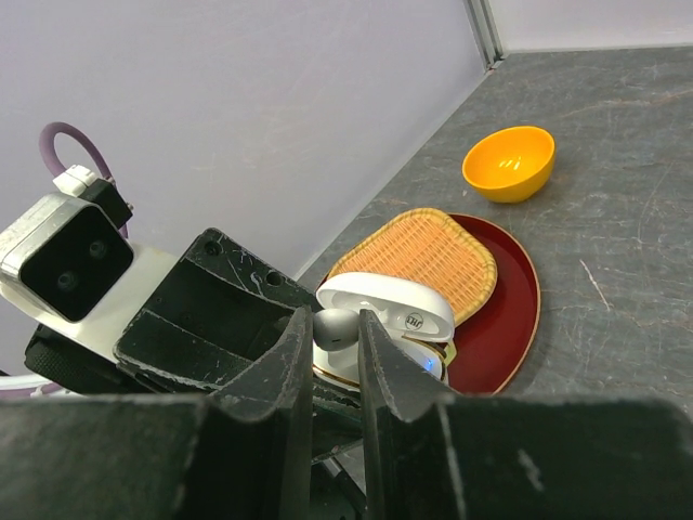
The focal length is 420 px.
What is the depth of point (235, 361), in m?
0.173
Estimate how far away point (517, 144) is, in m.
0.550
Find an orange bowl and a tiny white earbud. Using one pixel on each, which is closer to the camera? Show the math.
Orange bowl: at (509, 165), depth: about 55.8 cm
Tiny white earbud: at (336, 325), depth: about 14.6 cm
Compare the depths: 14.6 < 55.8
Answer: tiny white earbud
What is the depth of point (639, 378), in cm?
35.9
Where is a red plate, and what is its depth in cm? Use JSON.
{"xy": [494, 340], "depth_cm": 44.4}
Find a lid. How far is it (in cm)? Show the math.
Location: (413, 309)
Opposite edges: (321, 287), (453, 320)
Span in pixels = sqrt((453 - 321)^2 + (320 - 287)^2) = 136 px
Real span: about 5.0 cm
Distance = focal length * real span / span in pixels = 420 * 5.0 / 136 = 15.4 cm
